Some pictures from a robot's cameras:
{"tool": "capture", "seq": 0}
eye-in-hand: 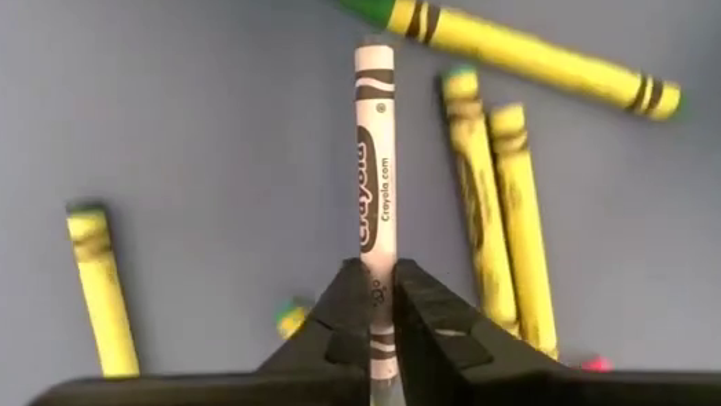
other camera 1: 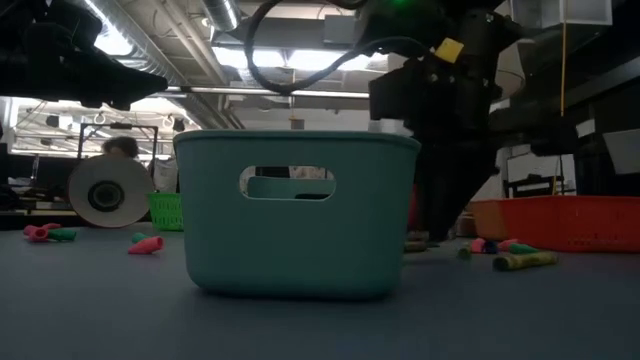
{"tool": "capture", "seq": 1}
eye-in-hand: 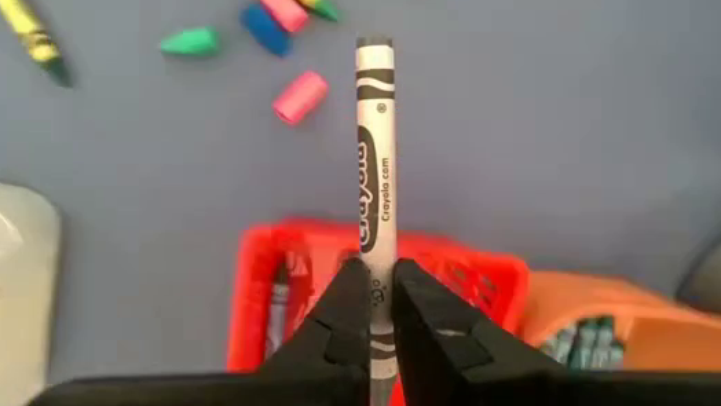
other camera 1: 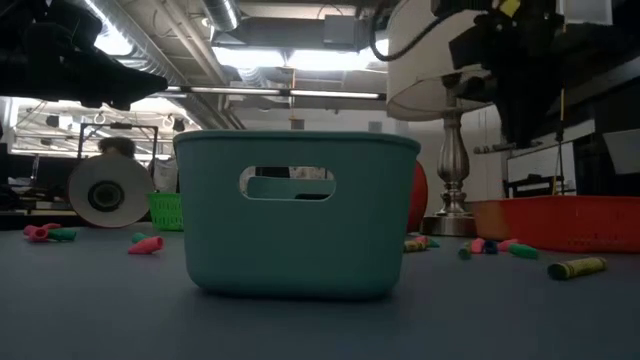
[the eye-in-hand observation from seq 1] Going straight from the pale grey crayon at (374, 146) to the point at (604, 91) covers 17.3 centimetres.
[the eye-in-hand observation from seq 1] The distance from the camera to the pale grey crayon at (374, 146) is 9.9 centimetres.
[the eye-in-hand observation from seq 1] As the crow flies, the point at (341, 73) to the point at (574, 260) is 15.7 centimetres.
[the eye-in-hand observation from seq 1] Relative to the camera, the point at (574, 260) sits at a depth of 24.4 centimetres.
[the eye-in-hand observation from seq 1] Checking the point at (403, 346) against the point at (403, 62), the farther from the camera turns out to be the point at (403, 62).
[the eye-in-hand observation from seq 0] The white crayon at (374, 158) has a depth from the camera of 9.8 centimetres.
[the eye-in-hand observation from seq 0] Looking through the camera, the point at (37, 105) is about 11.2 centimetres away.
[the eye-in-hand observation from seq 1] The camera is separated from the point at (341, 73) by 20.3 centimetres.
